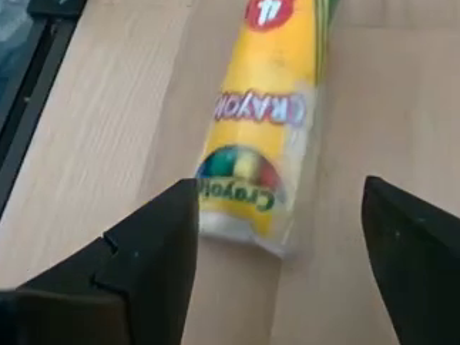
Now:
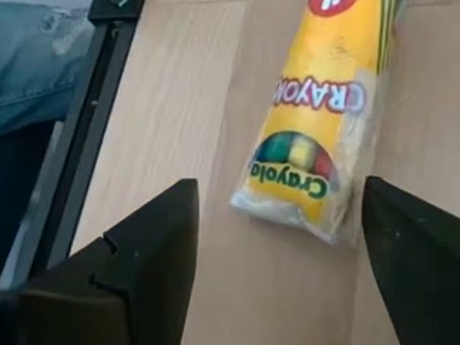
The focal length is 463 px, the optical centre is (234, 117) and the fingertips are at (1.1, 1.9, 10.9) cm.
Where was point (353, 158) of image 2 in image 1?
[297, 170]
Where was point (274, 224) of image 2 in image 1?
[214, 240]
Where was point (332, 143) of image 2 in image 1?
[276, 155]
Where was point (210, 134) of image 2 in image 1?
[145, 141]
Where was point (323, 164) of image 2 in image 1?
[269, 176]
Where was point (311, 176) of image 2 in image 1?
[257, 188]
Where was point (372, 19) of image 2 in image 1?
[307, 33]
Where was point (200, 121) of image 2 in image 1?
[135, 127]
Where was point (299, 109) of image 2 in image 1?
[241, 122]
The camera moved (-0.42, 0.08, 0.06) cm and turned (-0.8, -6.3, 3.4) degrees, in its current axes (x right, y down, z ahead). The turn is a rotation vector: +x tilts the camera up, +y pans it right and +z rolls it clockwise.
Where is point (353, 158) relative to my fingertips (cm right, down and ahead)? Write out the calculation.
Match in image 1: (297, 170)
Lens distortion: small
Corrected for the turn = (297, 170) rotated by (0.8, 6.3, -3.4) degrees = (353, 159)
Disparity in y = 159 − 158 = 1 px, too small to triangulate
Estimated depth ≈ 10.9 cm
Right of the camera = (x − centre x) × depth ÷ focal length = (353 − 234) × 10.9 ÷ 463 = 2.8 cm
Down from the camera = (y − centre y) × depth ÷ focal length = (158 − 117) × 10.9 ÷ 463 = 1.0 cm
From the fingertips = (right, down, depth) − fingertips = (2.8, 1.0, 10.9) − (1.1, 1.9, 10.9) = (1.7, -0.9, 0.0) cm
Is that point where the fingertips would close? yes
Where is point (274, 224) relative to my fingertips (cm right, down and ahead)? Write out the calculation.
Match in image 1: (214, 240)
Lens distortion: small
Corrected for the turn = (214, 240) rotated by (0.8, 6.3, -3.4) degrees = (272, 233)
Disparity in y = 233 − 224 = 9 px, too small to triangulate
Estimated depth ≈ 13.3 cm
Right of the camera = (x − centre x) × depth ÷ focal length = (274 − 234) × 13.3 ÷ 463 = 1.1 cm
Down from the camera = (y − centre y) × depth ÷ focal length = (224 − 117) × 13.3 ÷ 463 = 3.1 cm
From the fingertips = (right, down, depth) − fingertips = (1.1, 3.1, 13.3) − (1.1, 1.9, 10.9) = (0.0, 1.2, 2.4) cm
Is that point where the fingertips would close? no
